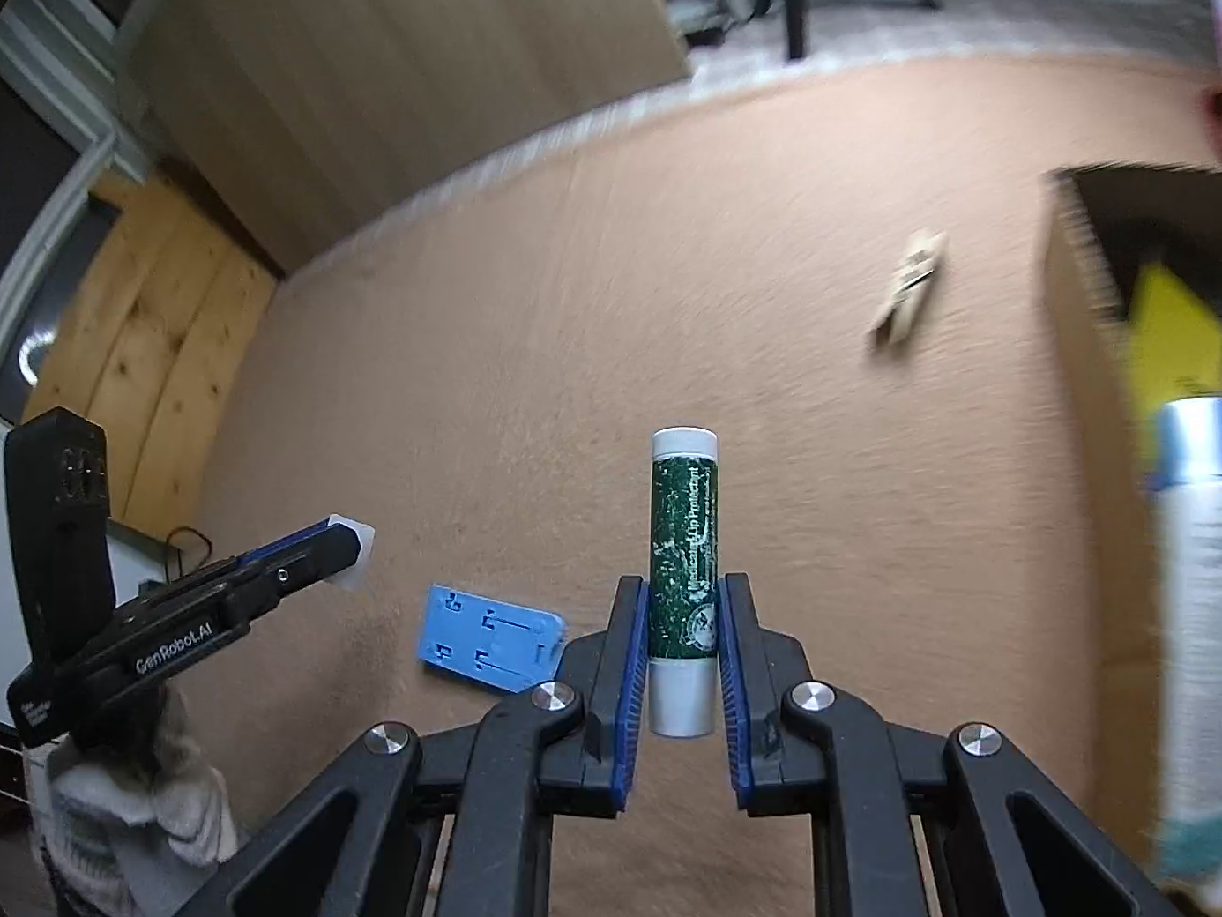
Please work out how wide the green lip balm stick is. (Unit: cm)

1.4

